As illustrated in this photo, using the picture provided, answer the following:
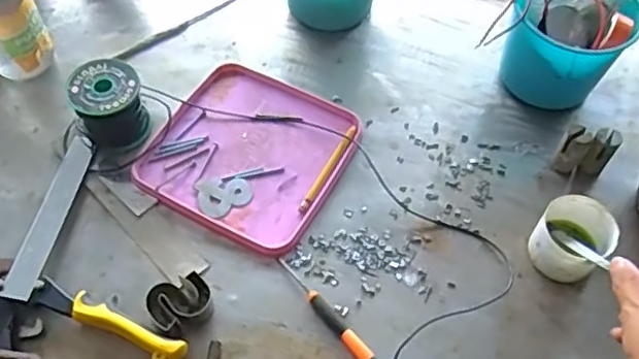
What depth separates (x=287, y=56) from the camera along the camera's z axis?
735 mm

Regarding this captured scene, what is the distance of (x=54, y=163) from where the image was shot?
2.098ft

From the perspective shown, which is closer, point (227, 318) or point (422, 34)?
point (227, 318)

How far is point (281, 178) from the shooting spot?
0.637m

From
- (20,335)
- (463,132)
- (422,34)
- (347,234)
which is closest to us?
(20,335)

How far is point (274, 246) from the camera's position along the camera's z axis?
595 millimetres

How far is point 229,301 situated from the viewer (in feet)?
1.850

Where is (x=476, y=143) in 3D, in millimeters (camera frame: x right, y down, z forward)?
(168, -38, 672)

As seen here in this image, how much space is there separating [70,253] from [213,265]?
0.451 feet

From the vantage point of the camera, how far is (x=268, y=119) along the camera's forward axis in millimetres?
678

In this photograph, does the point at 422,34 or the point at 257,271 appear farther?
the point at 422,34

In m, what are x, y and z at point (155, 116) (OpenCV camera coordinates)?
(-0.172, -0.066, 0.661)

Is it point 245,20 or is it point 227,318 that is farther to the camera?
point 245,20

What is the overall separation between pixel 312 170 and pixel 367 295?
0.461 ft

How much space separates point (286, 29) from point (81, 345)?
0.422 metres

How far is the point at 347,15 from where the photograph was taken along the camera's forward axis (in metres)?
0.733

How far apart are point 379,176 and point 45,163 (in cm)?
34.0

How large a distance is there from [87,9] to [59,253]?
0.323 meters

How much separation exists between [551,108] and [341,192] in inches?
9.91

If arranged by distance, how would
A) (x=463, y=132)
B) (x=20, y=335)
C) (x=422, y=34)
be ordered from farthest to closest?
(x=422, y=34) → (x=463, y=132) → (x=20, y=335)

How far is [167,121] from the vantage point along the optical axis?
2.172 feet

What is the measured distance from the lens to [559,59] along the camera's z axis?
0.624 m

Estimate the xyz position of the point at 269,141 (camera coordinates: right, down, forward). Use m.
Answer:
(-0.053, -0.040, 0.662)
